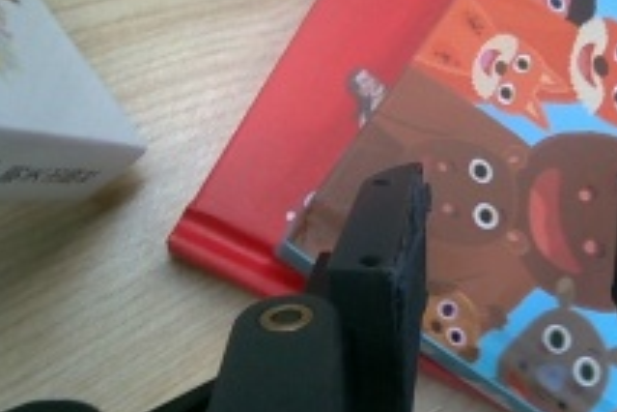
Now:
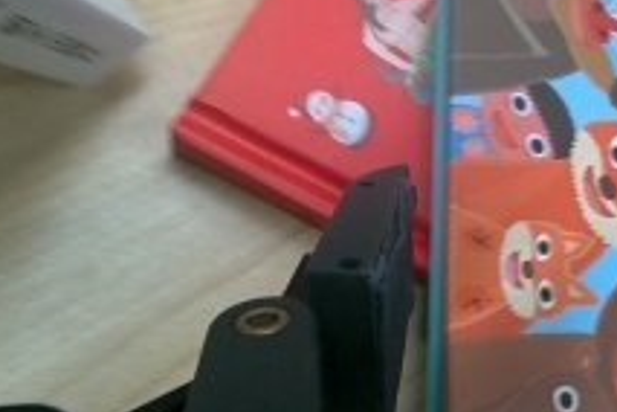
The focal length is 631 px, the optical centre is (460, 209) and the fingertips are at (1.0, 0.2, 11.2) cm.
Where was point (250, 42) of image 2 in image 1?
[245, 144]
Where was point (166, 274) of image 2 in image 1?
[165, 382]
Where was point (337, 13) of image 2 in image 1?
[332, 107]
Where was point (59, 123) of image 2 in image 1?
[56, 234]
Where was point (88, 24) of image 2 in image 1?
[85, 155]
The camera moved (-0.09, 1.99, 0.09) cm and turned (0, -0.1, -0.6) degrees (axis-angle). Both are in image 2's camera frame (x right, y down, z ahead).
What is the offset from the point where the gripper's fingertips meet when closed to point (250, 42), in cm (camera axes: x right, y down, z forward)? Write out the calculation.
Same point in image 1: (245, 144)
Lens distortion: small
Corrected for the turn = (245, 144) rotated by (0, 0.1, 0.6) degrees = (247, 142)
Disparity in y = 142 - 42 = 100 px
Pixels from centre = 142 - 209 = -67 px
Depth = (focal length * move down - pixels from centre * move ahead) / disparity = (631 * 1.99 - (-67) * 0.09) / 100 = (1255.69 - (-6.03)) / 100 = 1261.72 / 100 = 12.6 cm
Right of the camera = (x - centre x) * depth / focal length = (250 - 460) * 12.6 / 631 = -4.2 cm
Down from the camera = (y - centre y) * depth / focal length = (42 - 209) * 12.6 / 631 = -3.3 cm
Offset = (right, down, depth) - fingertips = (-4.2, -3.3, 12.6) - (1.0, 0.2, 11.2) = (-5.2, -3.5, 1.4) cm
Between the fingers? no
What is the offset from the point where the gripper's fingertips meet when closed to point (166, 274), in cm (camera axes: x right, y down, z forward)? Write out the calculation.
Same point in image 1: (165, 382)
Lens distortion: small
Corrected for the turn = (165, 382) rotated by (0, 0.1, 0.6) degrees = (165, 379)
Disparity in y = 379 - 274 = 105 px
Pixels from centre = 379 - 209 = 170 px
Depth = (focal length * move down - pixels from centre * move ahead) / disparity = (631 * 1.99 - 170 * 0.09) / 105 = (1255.69 - 15.3) / 105 = 1240.39 / 105 = 11.8 cm
Right of the camera = (x - centre x) * depth / focal length = (166 - 460) * 11.8 / 631 = -5.5 cm
Down from the camera = (y - centre y) * depth / focal length = (274 - 209) * 11.8 / 631 = 1.2 cm
Offset = (right, down, depth) - fingertips = (-5.5, 1.2, 11.8) - (1.0, 0.2, 11.2) = (-6.5, 1.0, 0.6) cm
Between the fingers? no
